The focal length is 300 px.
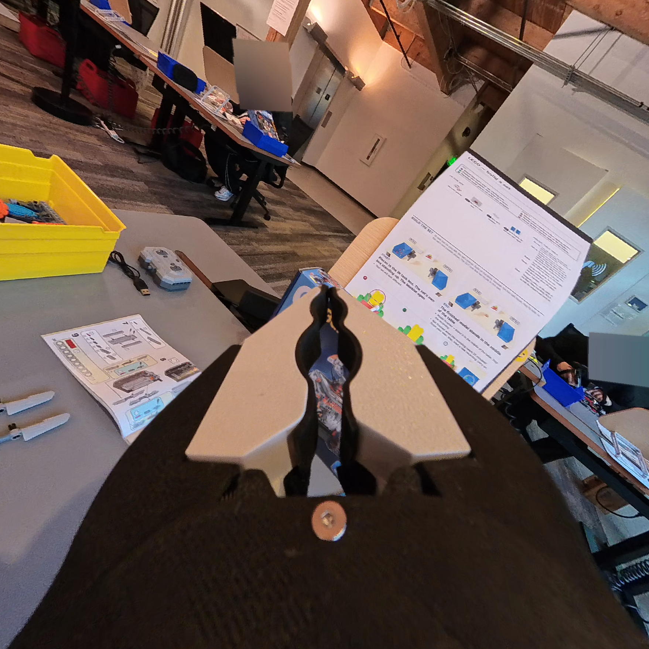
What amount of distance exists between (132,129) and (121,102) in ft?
1.241

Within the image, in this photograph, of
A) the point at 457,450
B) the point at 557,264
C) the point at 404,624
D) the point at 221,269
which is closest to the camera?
the point at 404,624

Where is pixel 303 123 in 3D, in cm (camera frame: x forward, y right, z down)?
(278.7, -20.0, -192.9)

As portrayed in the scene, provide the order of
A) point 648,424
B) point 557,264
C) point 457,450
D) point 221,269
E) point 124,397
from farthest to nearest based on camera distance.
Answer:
point 648,424 → point 221,269 → point 557,264 → point 124,397 → point 457,450

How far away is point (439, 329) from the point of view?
0.489 m

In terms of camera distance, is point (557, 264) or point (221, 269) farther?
point (221, 269)

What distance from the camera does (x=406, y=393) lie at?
0.259 ft

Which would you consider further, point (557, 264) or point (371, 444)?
point (557, 264)

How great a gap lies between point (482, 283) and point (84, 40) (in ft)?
13.799

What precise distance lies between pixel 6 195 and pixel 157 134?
120.57 inches

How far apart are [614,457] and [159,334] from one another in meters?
1.943

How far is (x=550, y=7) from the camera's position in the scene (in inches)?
128.33

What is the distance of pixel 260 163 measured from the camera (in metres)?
2.328

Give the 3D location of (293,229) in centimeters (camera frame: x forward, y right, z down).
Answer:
(347.5, -35.8, -112.3)

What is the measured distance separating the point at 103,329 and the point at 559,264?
2.355 feet

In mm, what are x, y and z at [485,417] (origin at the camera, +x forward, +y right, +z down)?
(72, 39, 22)

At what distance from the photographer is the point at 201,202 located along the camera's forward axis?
2652 mm

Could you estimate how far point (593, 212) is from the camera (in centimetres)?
337.1

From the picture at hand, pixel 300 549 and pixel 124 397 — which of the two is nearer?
pixel 300 549

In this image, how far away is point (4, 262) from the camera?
0.403 m

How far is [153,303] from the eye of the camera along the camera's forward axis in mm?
538

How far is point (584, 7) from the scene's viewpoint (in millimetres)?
2630

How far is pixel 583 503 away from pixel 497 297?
2.995 meters
